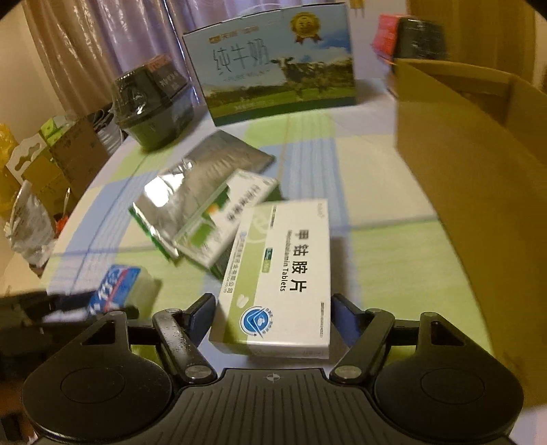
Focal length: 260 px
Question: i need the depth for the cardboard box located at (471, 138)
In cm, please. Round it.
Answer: Depth: 13 cm.

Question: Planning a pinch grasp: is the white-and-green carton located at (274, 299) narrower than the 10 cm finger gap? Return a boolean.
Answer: true

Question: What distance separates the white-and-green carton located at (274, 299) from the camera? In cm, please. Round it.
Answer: The white-and-green carton located at (274, 299) sits about 13 cm away.

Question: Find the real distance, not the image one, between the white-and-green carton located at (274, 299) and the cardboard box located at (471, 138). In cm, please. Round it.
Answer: It comes to 18 cm.

